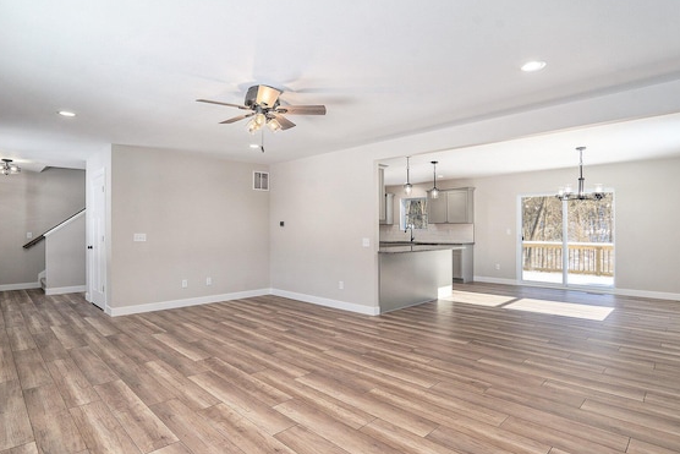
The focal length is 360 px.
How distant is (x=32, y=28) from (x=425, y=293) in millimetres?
5895

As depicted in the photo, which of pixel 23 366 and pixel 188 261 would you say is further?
pixel 188 261

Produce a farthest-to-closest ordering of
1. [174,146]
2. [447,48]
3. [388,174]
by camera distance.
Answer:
[388,174], [174,146], [447,48]

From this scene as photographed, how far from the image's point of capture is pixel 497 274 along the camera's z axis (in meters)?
8.60

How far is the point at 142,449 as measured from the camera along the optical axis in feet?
6.77

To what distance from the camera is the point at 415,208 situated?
1005 centimetres

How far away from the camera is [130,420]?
2.39 meters

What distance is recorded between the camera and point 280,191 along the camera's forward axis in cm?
690

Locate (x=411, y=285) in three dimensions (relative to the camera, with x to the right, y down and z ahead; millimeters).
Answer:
(1203, 989, 6092)

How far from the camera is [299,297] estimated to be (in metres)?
6.51

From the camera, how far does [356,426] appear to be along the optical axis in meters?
2.33

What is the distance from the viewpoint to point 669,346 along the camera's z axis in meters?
3.91

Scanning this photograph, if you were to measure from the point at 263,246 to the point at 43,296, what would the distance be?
423 centimetres

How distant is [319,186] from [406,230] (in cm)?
454

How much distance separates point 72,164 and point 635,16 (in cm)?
847

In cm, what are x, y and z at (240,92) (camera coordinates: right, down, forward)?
(-90, -121, 324)

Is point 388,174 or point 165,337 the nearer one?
point 165,337

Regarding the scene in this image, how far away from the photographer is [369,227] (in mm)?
5409

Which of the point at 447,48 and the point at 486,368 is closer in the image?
the point at 447,48

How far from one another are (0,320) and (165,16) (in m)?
5.40

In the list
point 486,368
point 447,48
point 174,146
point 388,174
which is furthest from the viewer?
point 388,174

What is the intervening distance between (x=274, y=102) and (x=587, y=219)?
7288mm

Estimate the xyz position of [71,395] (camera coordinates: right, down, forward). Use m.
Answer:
(-2.06, 1.30, 2.74)
